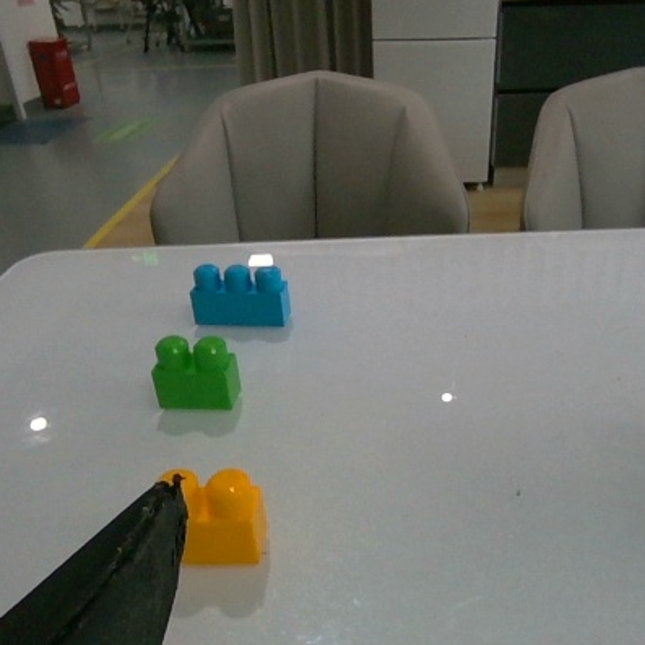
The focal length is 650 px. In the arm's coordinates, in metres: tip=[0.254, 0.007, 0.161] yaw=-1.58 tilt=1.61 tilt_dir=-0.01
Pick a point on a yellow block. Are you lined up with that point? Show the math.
Yellow block: at (221, 520)
Spot straight below the gripper: below the image
Offset right in the image ≈ -0.093 m
Offset up in the image ≈ 0.207 m
Image right, in the arm's axes = (cos(yaw), sin(yaw)) = (cos(-1.58), sin(-1.58)) = (-0.009, -1.000)
Image up, in the arm's axes = (-sin(yaw), cos(yaw)) = (1.000, -0.009)
Move = offset right × image right + offset up × image up = -0.093 × (-0.009, -1.000) + 0.207 × (1.000, -0.009) = (0.208, 0.091) m
New position = tip + move = (0.254, 0.007) + (0.208, 0.091) = (0.462, 0.098) m
Length of the move = √(0.208² + 0.091²) = 0.227 m
Lined up (within 0.02 m)? 0.227 ≥ 0.02, so no
